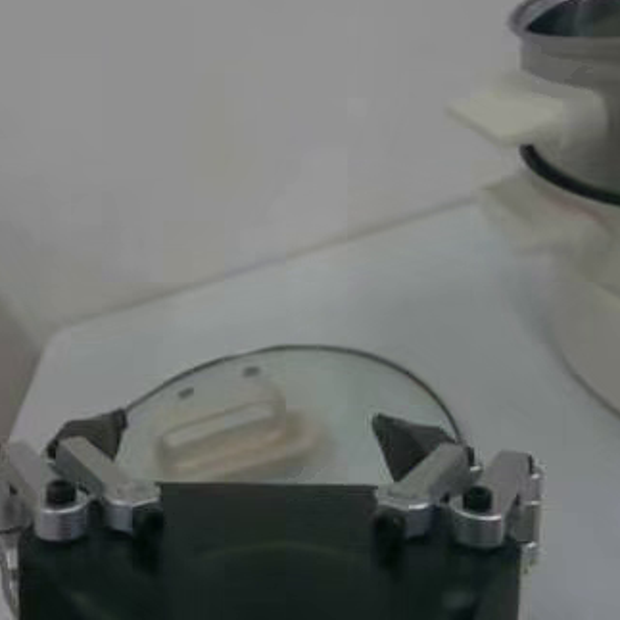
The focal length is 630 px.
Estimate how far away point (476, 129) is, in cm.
30.5
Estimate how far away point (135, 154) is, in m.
0.626
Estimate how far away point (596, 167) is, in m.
0.290
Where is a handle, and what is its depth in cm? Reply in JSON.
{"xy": [542, 114], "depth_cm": 28.0}
